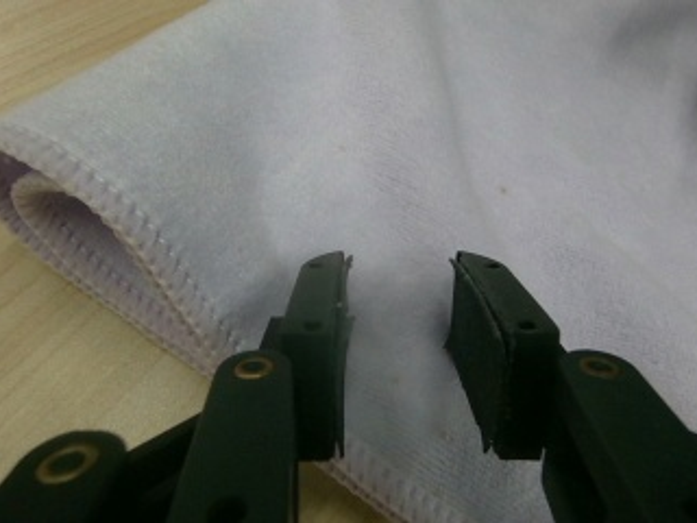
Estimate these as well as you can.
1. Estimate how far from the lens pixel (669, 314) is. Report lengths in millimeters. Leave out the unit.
137
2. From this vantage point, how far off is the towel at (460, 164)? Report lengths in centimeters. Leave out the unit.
14.1
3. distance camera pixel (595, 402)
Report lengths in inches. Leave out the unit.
2.4
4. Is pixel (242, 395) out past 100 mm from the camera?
no
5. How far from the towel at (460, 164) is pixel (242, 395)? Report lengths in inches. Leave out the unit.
4.1
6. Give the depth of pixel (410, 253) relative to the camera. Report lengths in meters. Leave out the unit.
0.115
